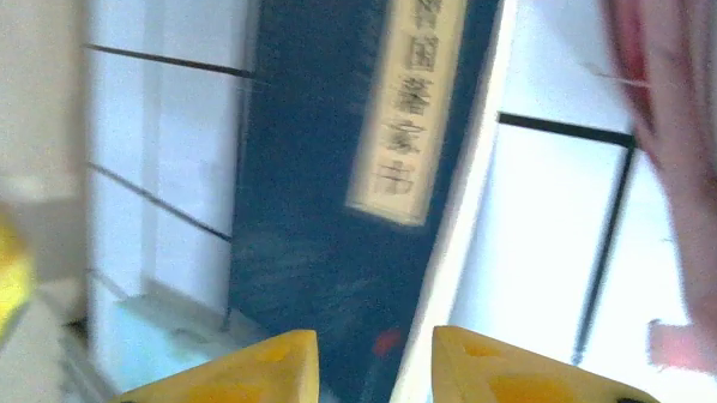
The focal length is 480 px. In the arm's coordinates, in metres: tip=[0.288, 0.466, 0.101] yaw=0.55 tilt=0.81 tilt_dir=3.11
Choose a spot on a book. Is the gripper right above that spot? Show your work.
Book: pixel (339, 161)
Where the gripper would land: (545, 266)
Error right in the picture: about -0.091 m
Error up in the picture: about 0.036 m
Picture right, in the arm's axes = (cos(yaw), sin(yaw)) = (cos(0.55), sin(0.55)) = (0.853, 0.523)
Picture up, in the arm's axes = (-sin(yaw), cos(yaw)) = (-0.523, 0.853)
Move = error right * picture right + error up * picture up = -0.091 * (0.853, 0.523) + 0.036 * (-0.523, 0.853) = (-0.096, -0.017) m
New position = tip + move = (0.288, 0.466) + (-0.096, -0.017) = (0.192, 0.449) m
Length of the move = sqrt((-0.096)^2 + (-0.017)^2) = 0.097 m
Lined up (within 0.02 m)? 0.097 >= 0.02, so no
